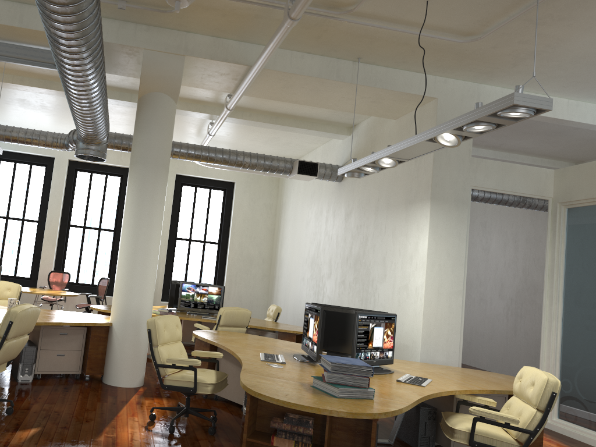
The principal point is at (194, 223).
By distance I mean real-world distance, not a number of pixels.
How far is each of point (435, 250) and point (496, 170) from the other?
4.65 feet

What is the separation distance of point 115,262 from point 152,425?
8433 millimetres

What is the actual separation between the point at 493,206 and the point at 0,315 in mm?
11384

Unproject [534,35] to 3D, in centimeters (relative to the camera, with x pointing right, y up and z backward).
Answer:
(369, 204, -561)

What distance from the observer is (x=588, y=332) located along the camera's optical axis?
20.7 feet

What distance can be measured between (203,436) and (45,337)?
2461mm

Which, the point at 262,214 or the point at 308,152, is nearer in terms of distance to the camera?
the point at 308,152

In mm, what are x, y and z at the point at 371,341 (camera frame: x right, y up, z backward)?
(1673, -1121, -4886)

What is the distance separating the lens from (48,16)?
4084mm

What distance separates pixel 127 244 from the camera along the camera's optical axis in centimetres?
647

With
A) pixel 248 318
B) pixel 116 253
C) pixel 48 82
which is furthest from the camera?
pixel 116 253

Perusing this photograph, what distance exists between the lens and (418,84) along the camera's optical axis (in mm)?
6849

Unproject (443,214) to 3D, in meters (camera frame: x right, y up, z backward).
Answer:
(3.26, 0.12, -6.75)

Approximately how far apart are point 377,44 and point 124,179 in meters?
8.20

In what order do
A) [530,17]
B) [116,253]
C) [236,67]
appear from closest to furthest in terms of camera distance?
[530,17] → [236,67] → [116,253]

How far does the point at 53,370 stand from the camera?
20.5ft

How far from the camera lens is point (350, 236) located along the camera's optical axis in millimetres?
8997

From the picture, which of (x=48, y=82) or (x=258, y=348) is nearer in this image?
(x=258, y=348)

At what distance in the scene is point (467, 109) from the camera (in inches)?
273

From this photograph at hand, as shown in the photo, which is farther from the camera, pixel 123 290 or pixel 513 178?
pixel 513 178

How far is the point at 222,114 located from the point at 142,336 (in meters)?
3.82

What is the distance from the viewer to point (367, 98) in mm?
7155

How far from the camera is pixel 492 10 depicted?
17.1ft
